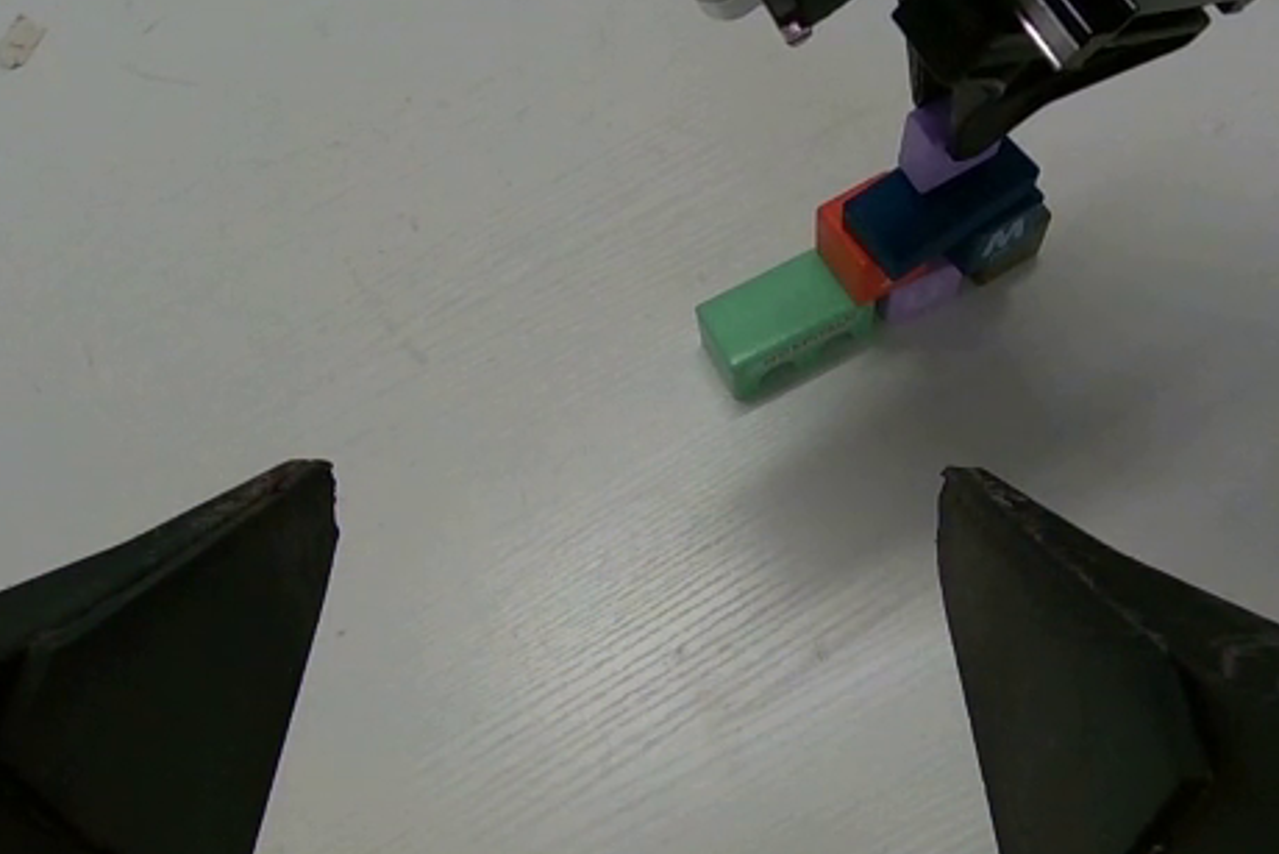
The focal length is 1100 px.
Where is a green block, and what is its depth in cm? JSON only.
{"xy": [774, 329], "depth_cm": 39.6}
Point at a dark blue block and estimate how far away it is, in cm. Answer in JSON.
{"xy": [907, 229], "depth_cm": 35.5}
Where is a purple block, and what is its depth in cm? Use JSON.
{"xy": [932, 287], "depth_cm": 40.4}
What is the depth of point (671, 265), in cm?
44.2
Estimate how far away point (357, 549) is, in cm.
41.0
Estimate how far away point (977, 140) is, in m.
0.315
